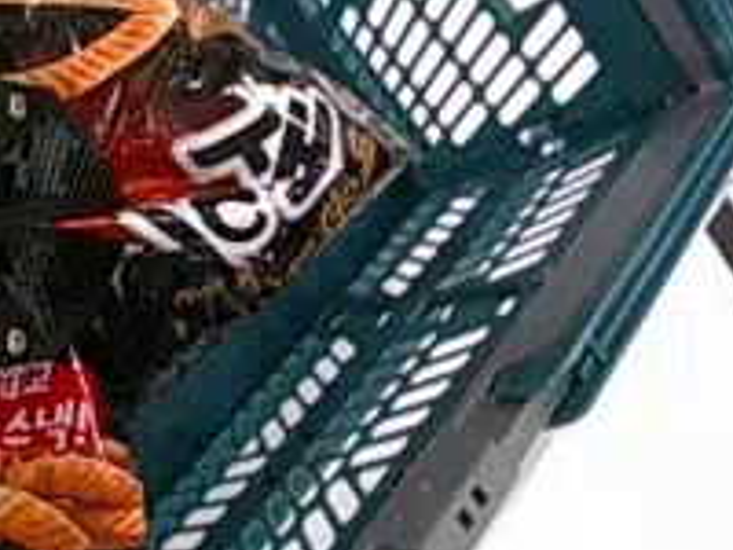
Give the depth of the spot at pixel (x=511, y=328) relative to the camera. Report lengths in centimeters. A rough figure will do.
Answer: approx. 19 centimeters
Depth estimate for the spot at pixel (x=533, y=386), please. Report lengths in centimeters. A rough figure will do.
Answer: approx. 16 centimeters
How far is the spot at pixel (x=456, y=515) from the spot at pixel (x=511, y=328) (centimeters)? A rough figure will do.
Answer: approx. 5 centimeters
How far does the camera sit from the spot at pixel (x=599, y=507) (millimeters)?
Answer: approx. 383 millimeters
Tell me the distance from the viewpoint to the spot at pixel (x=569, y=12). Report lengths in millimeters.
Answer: approx. 232 millimeters
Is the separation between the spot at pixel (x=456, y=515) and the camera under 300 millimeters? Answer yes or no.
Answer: yes
